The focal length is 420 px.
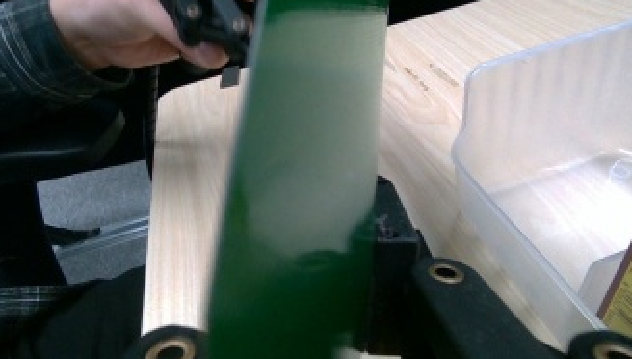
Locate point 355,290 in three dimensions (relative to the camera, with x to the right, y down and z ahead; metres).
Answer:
(0.007, 0.019, 0.074)

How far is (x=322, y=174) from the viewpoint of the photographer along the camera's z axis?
6.2cm

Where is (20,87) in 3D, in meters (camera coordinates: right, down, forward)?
(-0.219, -0.068, 0.302)

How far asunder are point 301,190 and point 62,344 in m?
0.379

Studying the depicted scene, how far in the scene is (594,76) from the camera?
251 millimetres

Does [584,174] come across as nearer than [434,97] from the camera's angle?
Yes

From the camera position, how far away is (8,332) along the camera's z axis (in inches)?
13.47

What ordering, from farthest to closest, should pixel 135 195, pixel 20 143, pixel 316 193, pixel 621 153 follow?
pixel 135 195 → pixel 20 143 → pixel 621 153 → pixel 316 193

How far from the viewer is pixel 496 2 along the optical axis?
507 mm

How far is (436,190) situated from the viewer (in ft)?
0.964

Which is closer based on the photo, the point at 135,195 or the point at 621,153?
the point at 621,153

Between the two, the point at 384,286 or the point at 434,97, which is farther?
the point at 434,97

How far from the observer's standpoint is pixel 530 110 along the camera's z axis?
9.98 inches

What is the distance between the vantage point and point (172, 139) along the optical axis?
0.405 meters

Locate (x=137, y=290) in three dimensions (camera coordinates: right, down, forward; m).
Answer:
(-0.159, 0.099, 0.372)

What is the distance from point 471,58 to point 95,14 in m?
0.336

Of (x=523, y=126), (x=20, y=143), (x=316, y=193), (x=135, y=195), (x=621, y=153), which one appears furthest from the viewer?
(x=135, y=195)

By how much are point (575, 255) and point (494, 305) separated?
20.9 centimetres

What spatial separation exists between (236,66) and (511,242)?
389mm

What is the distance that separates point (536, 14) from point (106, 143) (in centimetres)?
46.4

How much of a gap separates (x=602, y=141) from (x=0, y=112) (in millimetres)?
435

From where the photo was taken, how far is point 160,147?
0.398 m

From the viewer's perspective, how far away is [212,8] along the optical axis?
0.199 meters
